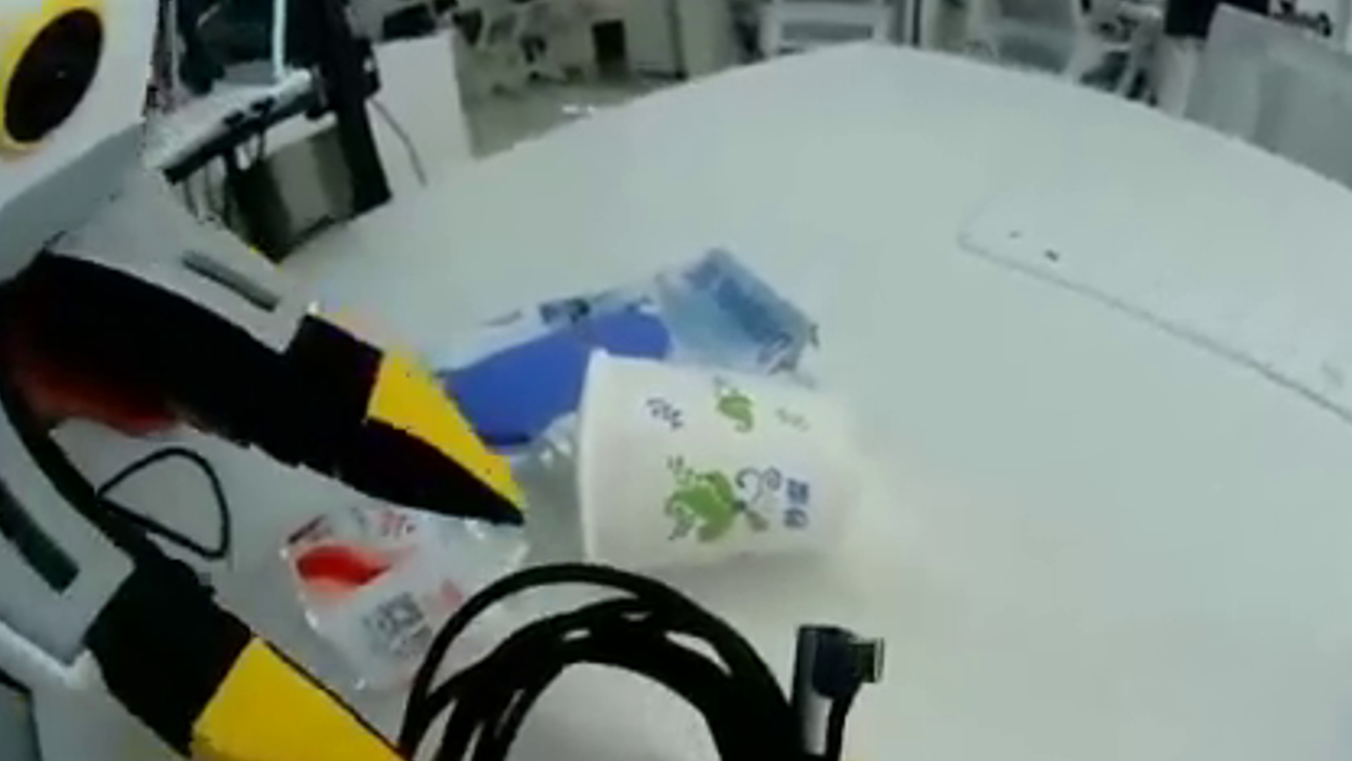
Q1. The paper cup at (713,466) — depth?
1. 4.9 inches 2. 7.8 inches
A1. 2

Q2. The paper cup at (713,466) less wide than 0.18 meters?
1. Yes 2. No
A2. 1

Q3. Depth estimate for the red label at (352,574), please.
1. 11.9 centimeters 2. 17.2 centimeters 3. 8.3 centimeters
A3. 2

